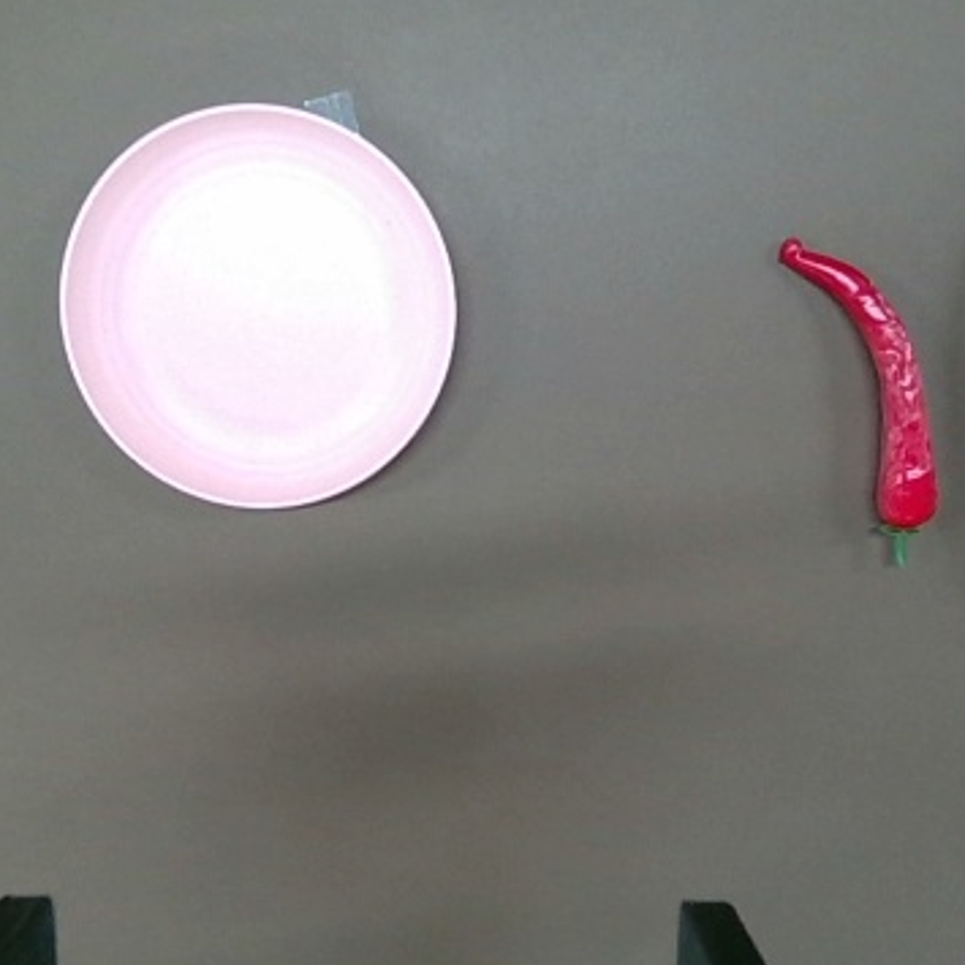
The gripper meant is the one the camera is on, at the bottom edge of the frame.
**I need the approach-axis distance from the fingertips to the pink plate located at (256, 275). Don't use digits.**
three hundred eighty-four millimetres

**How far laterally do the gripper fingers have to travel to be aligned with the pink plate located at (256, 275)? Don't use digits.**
left by eighty-two millimetres

